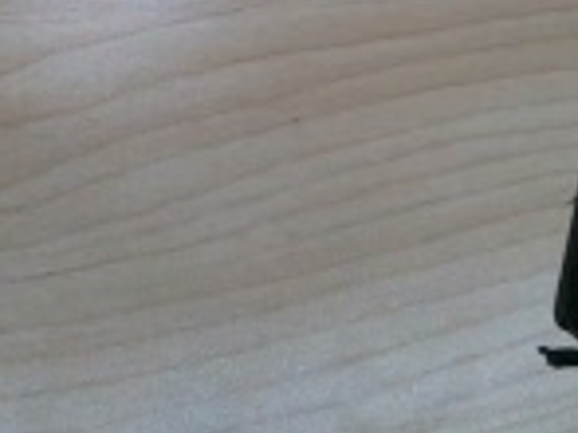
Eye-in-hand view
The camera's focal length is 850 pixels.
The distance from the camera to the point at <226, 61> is 15.6 cm.
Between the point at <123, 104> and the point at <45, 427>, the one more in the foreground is the point at <45, 427>.
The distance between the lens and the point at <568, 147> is 16.7 cm.
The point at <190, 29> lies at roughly 15.8 cm from the camera.
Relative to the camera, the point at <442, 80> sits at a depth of 16.9 cm.
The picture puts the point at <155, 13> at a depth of 15.8 cm.
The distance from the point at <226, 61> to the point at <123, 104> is 2.3 cm.
